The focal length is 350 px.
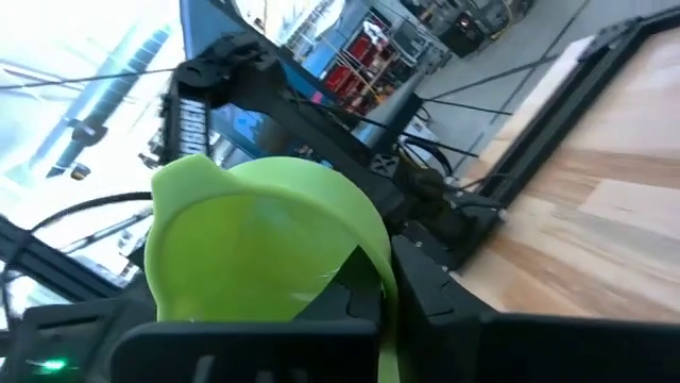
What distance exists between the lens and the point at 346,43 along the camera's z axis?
4431mm

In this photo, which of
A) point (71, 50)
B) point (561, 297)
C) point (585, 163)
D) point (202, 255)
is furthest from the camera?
point (71, 50)

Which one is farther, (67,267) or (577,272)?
(67,267)

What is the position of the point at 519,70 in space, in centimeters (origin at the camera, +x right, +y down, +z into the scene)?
(154.5, -110.2, 303.8)

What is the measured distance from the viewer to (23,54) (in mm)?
3016

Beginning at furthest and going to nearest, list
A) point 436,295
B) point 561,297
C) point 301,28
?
point 301,28
point 561,297
point 436,295

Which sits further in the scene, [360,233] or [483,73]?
[483,73]

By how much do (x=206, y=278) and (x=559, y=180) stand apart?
0.44 metres

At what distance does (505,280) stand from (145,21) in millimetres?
4147

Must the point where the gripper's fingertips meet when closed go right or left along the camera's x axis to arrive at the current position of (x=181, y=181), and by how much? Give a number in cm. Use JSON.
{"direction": "left", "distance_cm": 5.1}

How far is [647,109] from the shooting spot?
1.258 ft

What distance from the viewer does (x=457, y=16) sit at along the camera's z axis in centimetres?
450.7

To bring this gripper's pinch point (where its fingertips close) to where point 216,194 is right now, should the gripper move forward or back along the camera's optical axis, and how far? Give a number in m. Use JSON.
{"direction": "back", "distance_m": 0.024}

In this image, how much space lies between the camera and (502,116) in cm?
271.1

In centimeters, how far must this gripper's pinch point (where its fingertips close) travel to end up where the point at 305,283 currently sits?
3.6

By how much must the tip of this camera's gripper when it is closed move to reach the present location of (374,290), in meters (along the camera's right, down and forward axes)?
(-0.005, 0.001, -0.039)

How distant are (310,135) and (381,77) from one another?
450.2 cm

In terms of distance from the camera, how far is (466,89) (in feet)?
12.66

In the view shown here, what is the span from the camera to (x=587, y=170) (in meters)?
0.40

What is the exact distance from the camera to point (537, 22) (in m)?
3.44

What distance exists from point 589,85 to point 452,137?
2.88 metres

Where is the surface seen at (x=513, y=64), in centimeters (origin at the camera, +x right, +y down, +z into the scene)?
(159.7, -123.6, 324.1)

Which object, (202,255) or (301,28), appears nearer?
(202,255)

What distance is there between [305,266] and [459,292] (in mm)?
72

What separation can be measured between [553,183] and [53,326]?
50.3cm

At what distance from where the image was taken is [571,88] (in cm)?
51.0

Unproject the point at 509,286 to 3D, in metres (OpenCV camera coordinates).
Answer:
(0.185, 0.104, 0.385)
